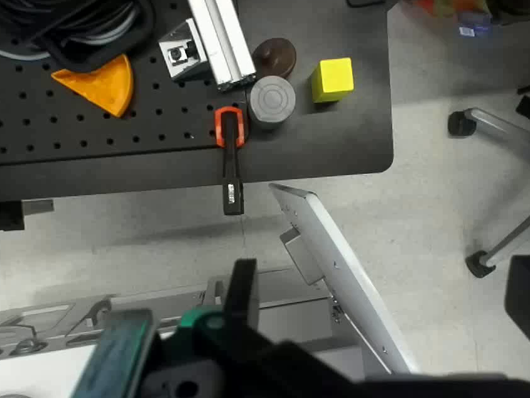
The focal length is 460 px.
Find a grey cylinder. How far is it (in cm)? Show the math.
Location: (272, 101)
Edge pixels: (272, 75), (272, 123)
Apparent size = 123 − 75 = 48 px
Actual size ≈ 4.4 cm
Distance from the camera = focal length × actual size / apparent size = 460 × 4.4 / 48 = 42.2 cm
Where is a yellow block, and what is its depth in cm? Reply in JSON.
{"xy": [333, 79], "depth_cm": 43.9}
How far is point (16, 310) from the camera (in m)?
1.15
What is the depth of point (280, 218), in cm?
128.3
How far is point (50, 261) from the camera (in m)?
1.19
